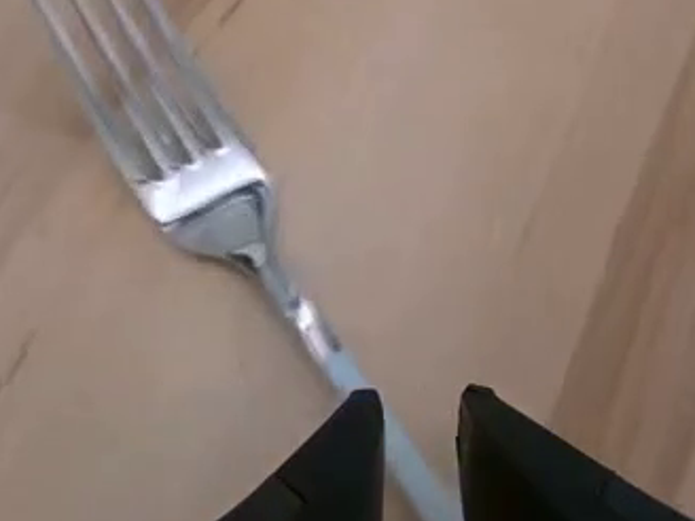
the silver-tined fork observed depth:
0.146 meters
the silver-tined fork sideways distance from gripper:
left 0.050 meters
up-down alignment to the silver-tined fork, tool frame:
up 0.034 meters
